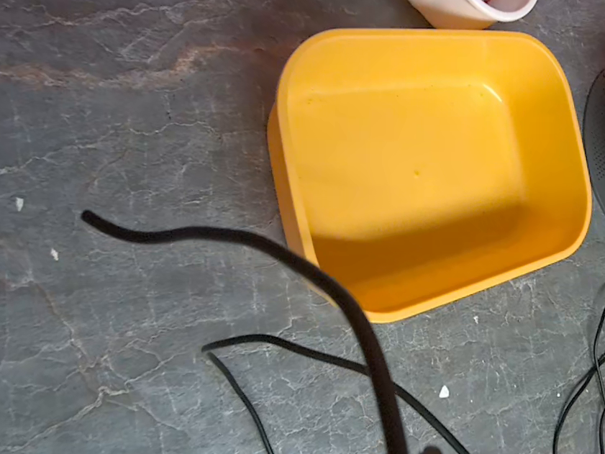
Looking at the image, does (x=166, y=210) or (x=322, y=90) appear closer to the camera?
(x=166, y=210)

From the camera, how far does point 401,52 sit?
12.62 inches

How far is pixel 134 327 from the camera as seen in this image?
0.301 meters

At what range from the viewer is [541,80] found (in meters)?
0.358

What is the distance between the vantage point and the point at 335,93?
347 mm

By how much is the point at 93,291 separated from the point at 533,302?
33.0cm

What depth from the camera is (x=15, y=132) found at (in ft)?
0.955

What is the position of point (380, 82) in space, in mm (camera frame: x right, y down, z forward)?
(60, -102, 358)

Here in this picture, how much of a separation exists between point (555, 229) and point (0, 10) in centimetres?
38.1

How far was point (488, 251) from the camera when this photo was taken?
1.226 ft

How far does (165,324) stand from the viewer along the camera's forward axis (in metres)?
0.306

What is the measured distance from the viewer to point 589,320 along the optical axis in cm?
42.2

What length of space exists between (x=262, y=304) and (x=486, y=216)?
19.4cm

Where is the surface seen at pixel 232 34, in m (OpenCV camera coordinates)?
(-0.043, -0.119, 0.332)

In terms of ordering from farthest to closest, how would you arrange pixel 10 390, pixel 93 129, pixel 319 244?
pixel 319 244
pixel 93 129
pixel 10 390

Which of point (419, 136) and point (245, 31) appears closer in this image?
point (245, 31)

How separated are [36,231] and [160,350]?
86 millimetres

